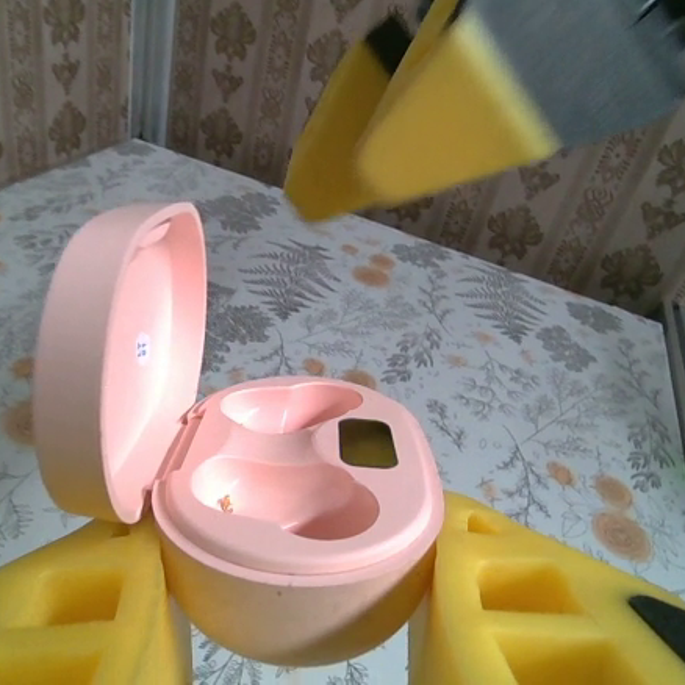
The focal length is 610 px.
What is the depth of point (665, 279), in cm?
70.3
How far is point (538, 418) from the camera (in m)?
0.497
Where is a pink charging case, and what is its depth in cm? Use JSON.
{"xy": [296, 490], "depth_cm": 8.6}
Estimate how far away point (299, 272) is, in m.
0.625
